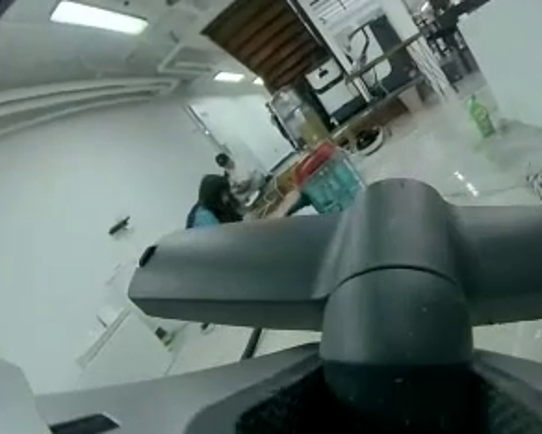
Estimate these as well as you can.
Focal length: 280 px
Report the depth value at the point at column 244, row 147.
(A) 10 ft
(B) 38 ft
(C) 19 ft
C
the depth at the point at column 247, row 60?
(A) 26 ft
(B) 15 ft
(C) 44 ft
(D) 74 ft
B
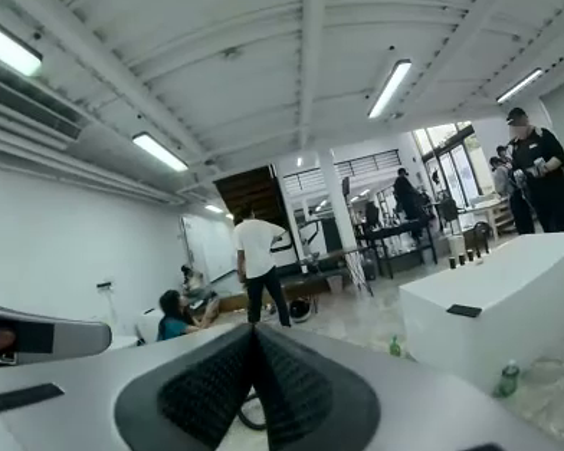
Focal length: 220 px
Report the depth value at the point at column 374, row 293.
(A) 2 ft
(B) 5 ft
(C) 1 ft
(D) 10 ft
D
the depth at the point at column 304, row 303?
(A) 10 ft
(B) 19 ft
A
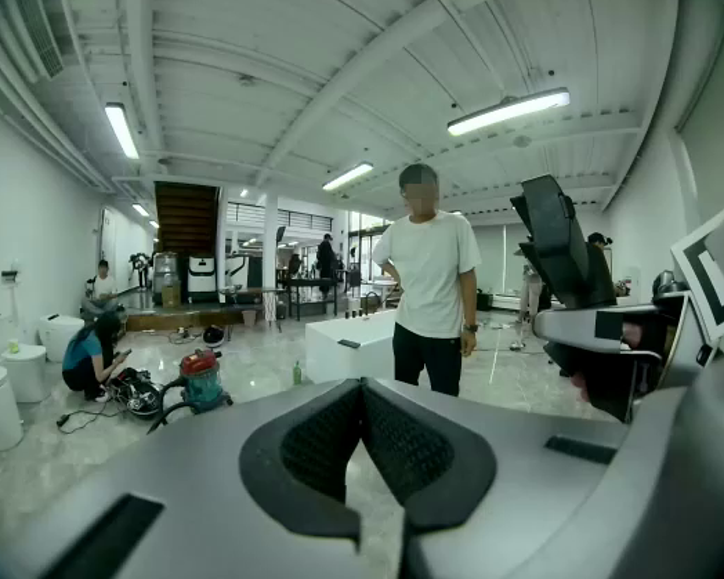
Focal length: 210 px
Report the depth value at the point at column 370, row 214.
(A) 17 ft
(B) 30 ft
A
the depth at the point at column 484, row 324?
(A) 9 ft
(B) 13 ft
B
